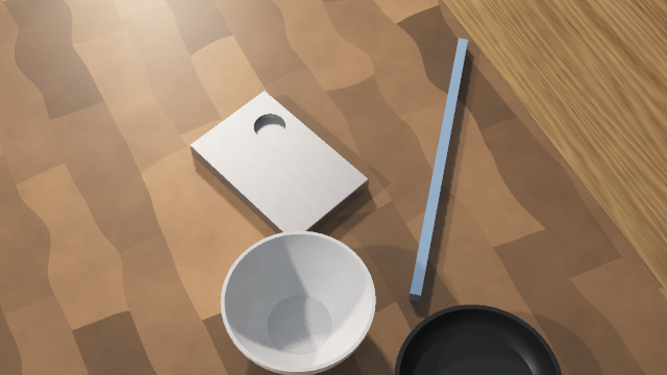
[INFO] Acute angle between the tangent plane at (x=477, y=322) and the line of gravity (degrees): 34
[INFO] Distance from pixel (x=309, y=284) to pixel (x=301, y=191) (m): 0.078
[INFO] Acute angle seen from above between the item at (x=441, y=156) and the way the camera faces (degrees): 12
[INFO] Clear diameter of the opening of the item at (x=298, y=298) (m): 0.100
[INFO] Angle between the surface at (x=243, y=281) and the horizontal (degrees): 64
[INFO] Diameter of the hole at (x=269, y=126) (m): 0.026
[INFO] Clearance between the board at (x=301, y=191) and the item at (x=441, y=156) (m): 0.048
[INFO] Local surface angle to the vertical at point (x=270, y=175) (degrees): 90
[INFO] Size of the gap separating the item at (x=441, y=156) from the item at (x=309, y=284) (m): 0.039
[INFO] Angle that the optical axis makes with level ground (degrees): 58
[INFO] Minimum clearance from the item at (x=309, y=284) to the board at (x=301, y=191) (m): 0.019
